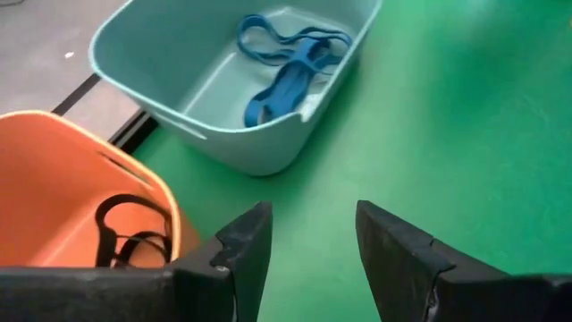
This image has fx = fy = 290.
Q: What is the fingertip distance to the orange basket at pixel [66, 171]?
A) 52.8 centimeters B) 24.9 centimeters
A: B
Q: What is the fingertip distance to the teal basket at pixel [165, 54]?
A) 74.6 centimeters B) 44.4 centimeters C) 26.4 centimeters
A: C
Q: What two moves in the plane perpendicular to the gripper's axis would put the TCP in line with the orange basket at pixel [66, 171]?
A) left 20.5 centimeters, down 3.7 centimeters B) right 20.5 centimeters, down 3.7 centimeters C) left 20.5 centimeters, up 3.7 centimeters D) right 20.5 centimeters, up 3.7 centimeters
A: A
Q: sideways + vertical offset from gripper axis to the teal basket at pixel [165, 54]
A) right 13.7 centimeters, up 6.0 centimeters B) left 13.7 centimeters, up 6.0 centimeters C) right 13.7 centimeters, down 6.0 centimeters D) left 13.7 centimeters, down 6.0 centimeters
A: B
